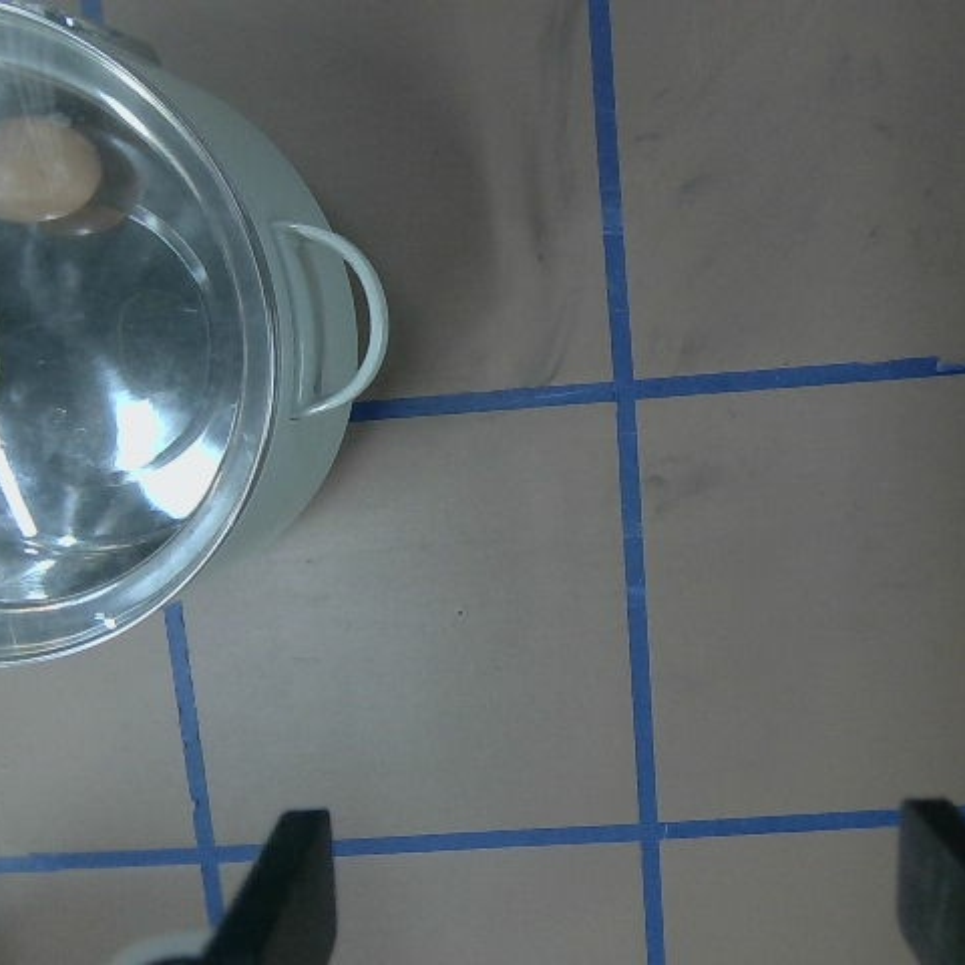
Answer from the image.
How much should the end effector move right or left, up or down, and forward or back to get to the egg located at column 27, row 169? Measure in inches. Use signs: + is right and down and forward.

(-8.9, -6.6, 9.5)

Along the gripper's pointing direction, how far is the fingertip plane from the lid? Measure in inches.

10.8

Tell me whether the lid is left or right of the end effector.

left

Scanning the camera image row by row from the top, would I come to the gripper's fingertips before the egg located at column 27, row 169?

no

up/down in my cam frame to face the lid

up

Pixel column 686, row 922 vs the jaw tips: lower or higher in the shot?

lower

